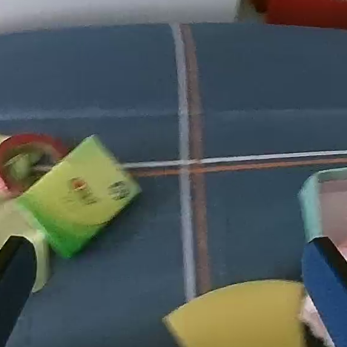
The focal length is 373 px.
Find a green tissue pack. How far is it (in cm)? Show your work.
Pixel: (78, 204)
Edge pixels: (41, 229), (119, 164)
Size in pixels = √((119 - 41)² + (229 - 164)²) = 102 px
True size ≈ 6.2 cm
Distance = focal length × true size / size in pixels = 373 × 6.2 / 102 = 22.7 cm
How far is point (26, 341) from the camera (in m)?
0.193
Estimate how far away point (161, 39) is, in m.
0.331
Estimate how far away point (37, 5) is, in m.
0.358
